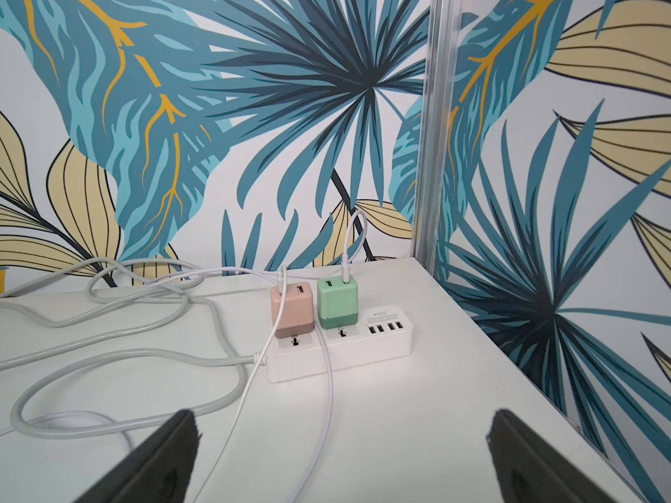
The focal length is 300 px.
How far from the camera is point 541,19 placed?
11.91 inches

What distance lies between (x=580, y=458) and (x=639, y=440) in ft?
0.233

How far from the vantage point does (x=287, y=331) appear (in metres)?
0.311

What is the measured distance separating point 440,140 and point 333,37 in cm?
22.1

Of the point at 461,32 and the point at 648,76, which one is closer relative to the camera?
the point at 648,76

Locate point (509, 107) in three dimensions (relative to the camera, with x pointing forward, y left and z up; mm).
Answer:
(355, -207, 160)

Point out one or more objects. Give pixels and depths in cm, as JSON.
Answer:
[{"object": "white power strip", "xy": [337, 351], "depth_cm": 30.9}, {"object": "pink charger", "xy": [291, 311], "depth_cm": 30.3}, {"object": "green charger", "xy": [337, 302], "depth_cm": 31.4}]

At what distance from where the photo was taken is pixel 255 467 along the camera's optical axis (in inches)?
9.08

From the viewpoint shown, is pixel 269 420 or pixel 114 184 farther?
pixel 114 184

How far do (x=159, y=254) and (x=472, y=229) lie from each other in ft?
1.631

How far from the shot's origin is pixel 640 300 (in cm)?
23.8

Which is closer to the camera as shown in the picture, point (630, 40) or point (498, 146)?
point (630, 40)

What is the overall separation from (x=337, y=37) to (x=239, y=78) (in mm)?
155

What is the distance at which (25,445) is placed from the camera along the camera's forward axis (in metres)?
0.253

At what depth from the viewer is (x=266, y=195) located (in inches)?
19.89

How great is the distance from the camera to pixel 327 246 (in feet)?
1.825

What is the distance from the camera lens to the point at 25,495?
220 mm

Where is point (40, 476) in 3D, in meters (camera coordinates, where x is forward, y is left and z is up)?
(0.231, 0.221, -0.157)
